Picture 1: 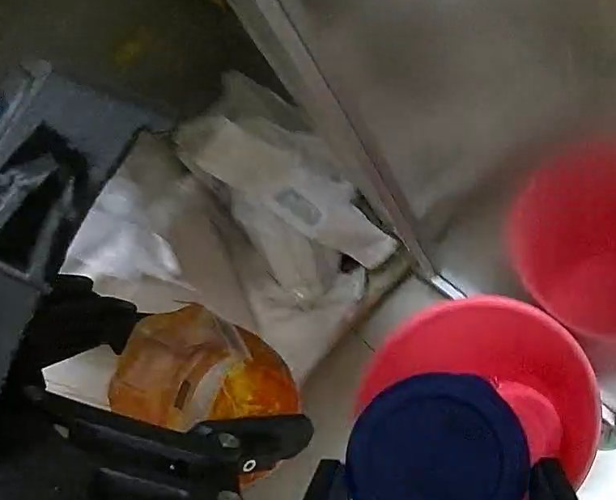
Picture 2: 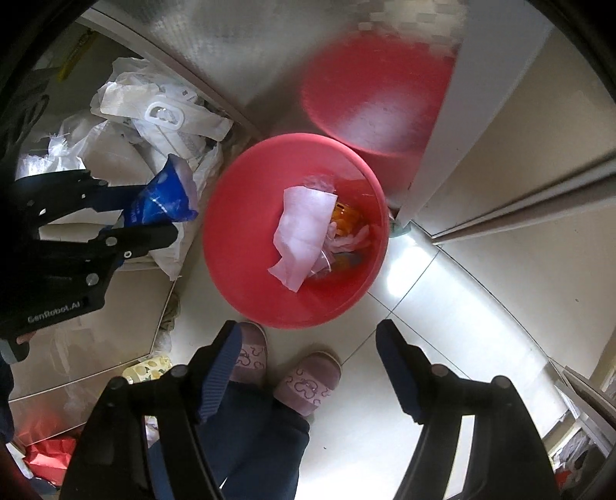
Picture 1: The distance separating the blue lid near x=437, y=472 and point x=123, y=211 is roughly 0.407 m.
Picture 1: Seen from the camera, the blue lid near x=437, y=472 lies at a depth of 0.106 m.
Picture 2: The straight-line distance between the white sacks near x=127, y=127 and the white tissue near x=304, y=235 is 0.382 m.
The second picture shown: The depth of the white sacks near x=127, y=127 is 0.261 m.
